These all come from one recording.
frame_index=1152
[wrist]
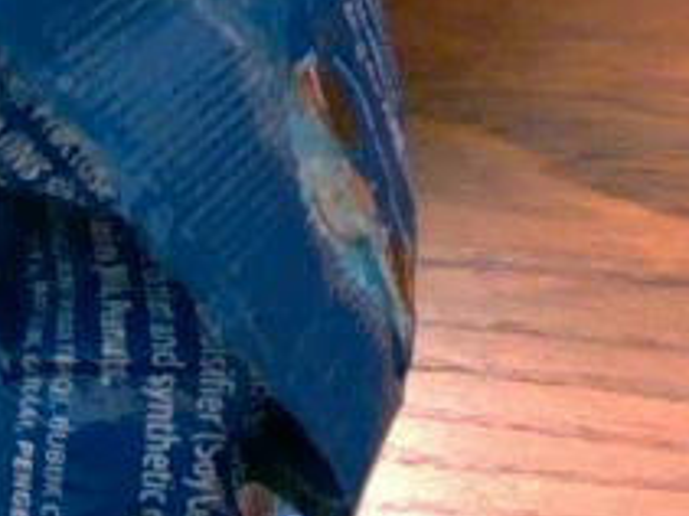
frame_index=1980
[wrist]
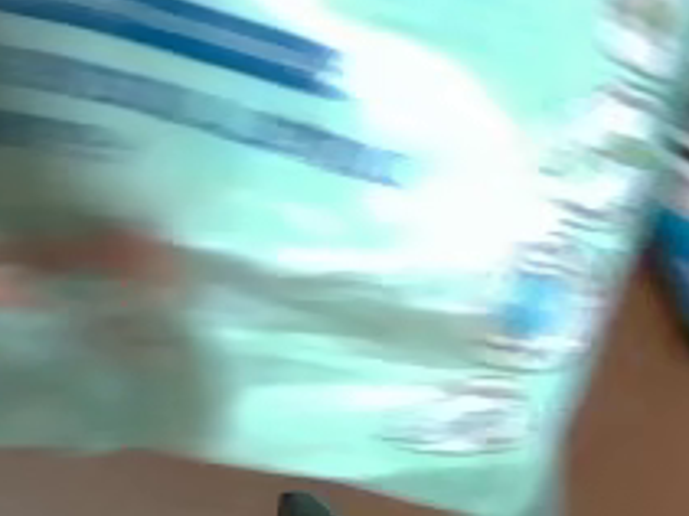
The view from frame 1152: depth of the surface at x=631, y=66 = 10 cm
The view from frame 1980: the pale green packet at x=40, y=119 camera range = 8 cm
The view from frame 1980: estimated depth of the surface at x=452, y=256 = 11 cm
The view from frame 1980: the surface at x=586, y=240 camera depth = 11 cm
